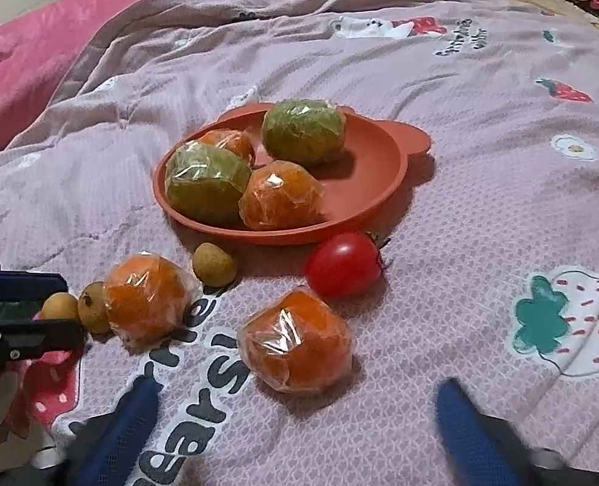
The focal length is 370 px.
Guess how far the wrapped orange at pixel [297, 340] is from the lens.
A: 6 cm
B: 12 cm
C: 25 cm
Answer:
B: 12 cm
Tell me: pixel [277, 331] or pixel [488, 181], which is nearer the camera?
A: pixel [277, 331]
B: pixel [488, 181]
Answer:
A: pixel [277, 331]
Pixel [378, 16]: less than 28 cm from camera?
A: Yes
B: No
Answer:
B: No
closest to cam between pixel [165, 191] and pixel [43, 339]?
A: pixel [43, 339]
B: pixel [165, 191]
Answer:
A: pixel [43, 339]
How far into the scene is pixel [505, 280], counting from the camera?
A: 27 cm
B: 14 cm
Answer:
B: 14 cm
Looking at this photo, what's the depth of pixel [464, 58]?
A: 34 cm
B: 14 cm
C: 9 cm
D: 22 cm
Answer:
A: 34 cm
